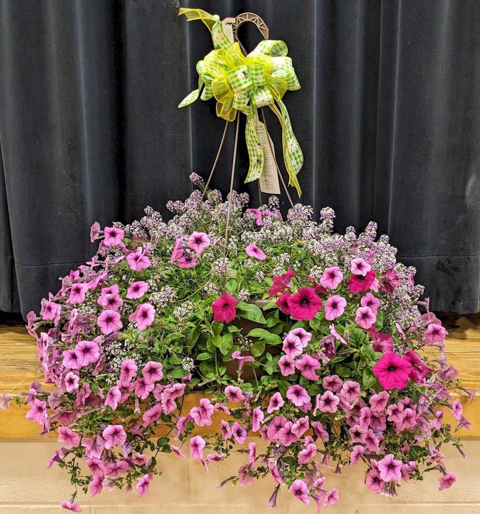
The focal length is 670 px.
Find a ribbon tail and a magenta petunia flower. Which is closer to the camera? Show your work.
Ribbon tail: pixel (289, 146), depth ~ 128.9 cm
Magenta petunia flower: pixel (392, 371), depth ~ 104.8 cm
Comparison: 104.8 < 128.9
Closer to the camera: magenta petunia flower
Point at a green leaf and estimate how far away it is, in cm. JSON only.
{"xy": [265, 336], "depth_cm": 111.3}
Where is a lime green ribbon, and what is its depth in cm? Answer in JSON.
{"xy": [248, 90], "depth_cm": 124.3}
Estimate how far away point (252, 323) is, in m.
1.141
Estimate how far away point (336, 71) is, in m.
1.440
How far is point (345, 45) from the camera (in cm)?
142.6
